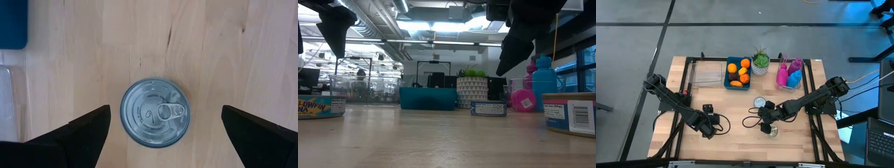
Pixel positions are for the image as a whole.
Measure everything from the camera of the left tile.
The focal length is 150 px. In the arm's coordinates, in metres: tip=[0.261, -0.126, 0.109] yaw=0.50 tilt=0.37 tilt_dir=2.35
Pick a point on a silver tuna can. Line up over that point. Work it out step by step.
Silver tuna can: at (155, 112)
Going straight down, the gripper lands at: (165, 102)
Gap right in the picture: about -0.011 m
Gap up in the picture: about -0.012 m
Picture right, in the arm's axes = (cos(yaw), sin(yaw)) = (cos(0.50), sin(0.50)) = (0.878, 0.479)
Picture up, in the arm's axes = (-sin(yaw), cos(yaw)) = (-0.479, 0.878)
Move = gap right * picture right + gap up * picture up = -0.011 * (0.878, 0.479) + (-0.012) * (-0.479, 0.878) = (-0.004, -0.016) m
New position = tip + move = (0.261, -0.126) + (-0.004, -0.016) = (0.257, -0.142) m
Length of the move = sqrt((-0.004)^2 + (-0.016)^2) = 0.016 m
Lined up already (within 0.02 m)? 0.016 < 0.02, so yes
